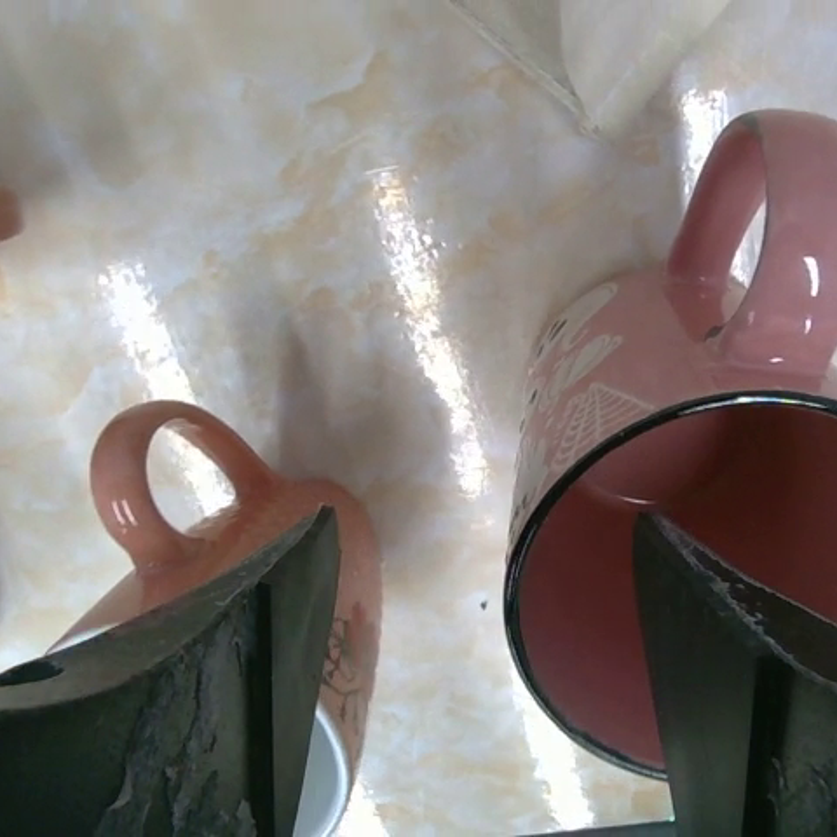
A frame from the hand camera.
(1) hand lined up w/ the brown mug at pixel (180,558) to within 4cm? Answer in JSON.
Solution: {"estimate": false}
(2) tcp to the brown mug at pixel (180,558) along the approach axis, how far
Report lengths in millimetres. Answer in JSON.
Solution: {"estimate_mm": 16}
